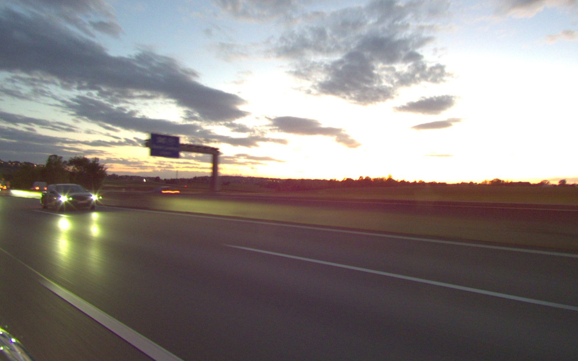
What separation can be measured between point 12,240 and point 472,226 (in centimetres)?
1198

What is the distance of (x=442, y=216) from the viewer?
9253 millimetres

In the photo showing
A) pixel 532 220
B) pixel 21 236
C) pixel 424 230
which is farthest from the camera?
pixel 21 236

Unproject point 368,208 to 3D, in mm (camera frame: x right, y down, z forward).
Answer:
(2452, 836, 10731)

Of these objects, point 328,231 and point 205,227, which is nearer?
point 328,231

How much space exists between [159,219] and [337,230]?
304 inches

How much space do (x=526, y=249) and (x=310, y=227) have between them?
19.5 feet

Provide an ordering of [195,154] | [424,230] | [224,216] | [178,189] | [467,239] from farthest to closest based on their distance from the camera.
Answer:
[195,154] → [178,189] → [224,216] → [424,230] → [467,239]

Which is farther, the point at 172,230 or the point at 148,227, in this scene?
the point at 148,227

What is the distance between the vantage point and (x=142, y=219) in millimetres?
15075

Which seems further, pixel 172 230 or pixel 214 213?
pixel 214 213

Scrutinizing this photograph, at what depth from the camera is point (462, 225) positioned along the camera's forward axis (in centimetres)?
892

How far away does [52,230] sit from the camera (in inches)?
453

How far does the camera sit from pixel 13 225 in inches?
518

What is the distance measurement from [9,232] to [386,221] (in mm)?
11694

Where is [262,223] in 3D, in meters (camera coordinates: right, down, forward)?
(-0.98, 1.53, 13.02)

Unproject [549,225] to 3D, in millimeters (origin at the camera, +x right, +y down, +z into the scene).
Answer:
(5781, 966, 7685)

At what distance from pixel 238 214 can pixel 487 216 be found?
9.33m

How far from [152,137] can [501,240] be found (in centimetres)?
4304

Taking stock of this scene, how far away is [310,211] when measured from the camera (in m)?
12.3

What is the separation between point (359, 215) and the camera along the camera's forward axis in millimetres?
10944

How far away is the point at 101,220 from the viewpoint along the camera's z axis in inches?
578

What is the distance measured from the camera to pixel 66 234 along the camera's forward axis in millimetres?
10415
